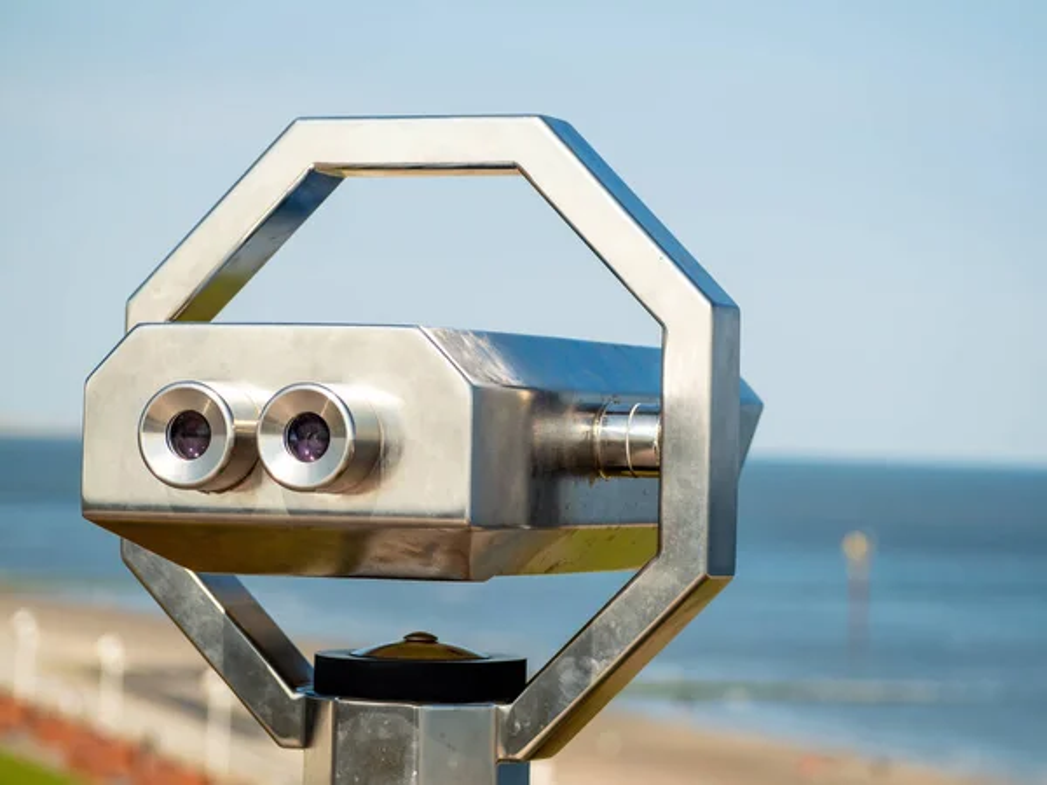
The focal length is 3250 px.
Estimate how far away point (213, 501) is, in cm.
183.9
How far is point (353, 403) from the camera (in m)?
1.78
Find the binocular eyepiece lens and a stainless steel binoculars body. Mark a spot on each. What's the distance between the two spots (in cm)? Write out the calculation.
Binocular eyepiece lens: at (199, 435), depth: about 183.7 cm
Stainless steel binoculars body: at (423, 431), depth: about 177.2 cm
Gap across the image: about 12.8 cm
Depth gap = 183.7 - 177.2 = 6.5 cm
Total distance = sqrt(gap across the image^2 + depth gap^2) = sqrt(12.8^2 + 6.5^2) = 14.4 cm
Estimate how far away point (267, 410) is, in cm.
179.4
